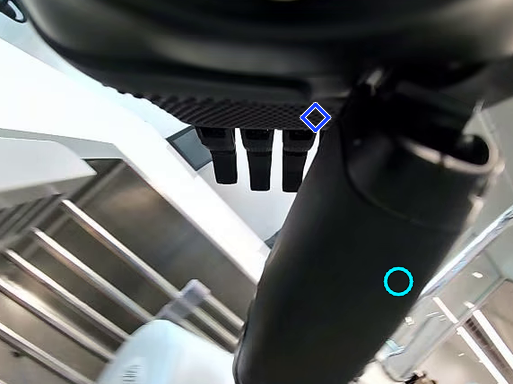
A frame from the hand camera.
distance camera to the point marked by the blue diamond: 6.6 cm
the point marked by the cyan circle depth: 5.3 cm
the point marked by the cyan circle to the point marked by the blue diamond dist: 4.2 cm
